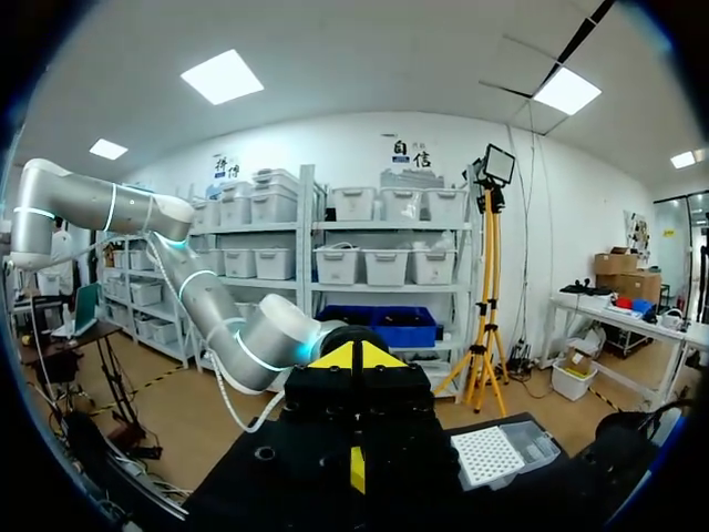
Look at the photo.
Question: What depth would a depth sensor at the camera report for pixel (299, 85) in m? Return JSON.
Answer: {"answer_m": 1.60}

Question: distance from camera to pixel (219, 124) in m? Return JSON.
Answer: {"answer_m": 2.00}

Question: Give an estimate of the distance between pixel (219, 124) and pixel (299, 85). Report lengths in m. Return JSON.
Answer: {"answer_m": 1.14}

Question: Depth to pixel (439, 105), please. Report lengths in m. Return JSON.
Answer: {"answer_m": 1.85}

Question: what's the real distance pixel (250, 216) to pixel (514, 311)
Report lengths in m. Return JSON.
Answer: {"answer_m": 2.61}

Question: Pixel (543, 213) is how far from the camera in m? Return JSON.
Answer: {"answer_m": 1.91}

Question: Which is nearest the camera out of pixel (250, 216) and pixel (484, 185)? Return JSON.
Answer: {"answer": "pixel (484, 185)"}

